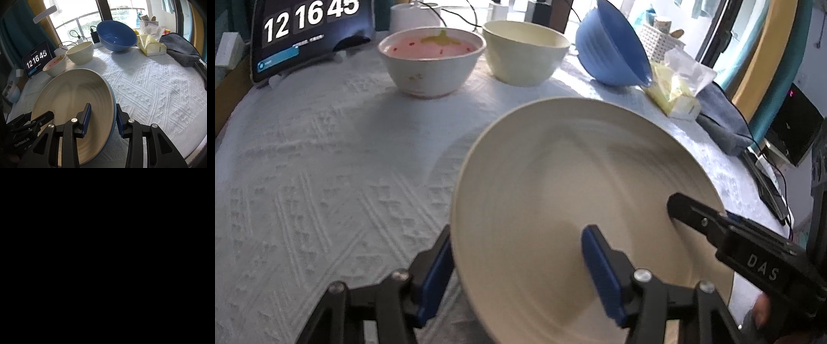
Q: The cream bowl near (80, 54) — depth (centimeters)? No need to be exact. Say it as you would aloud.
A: Twenty-six centimetres.
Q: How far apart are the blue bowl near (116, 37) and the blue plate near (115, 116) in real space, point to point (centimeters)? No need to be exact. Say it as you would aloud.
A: Thirty-four centimetres.
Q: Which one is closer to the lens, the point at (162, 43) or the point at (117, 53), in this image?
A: The point at (162, 43).
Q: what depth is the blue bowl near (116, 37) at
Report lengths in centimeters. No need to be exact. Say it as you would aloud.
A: Thirty-one centimetres.
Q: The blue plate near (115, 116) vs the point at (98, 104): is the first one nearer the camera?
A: Yes.
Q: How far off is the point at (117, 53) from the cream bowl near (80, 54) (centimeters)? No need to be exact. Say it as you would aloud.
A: Fourteen centimetres.
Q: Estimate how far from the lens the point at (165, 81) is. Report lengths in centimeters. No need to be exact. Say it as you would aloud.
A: Fifteen centimetres.
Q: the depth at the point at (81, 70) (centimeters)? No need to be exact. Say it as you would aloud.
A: Seventeen centimetres.
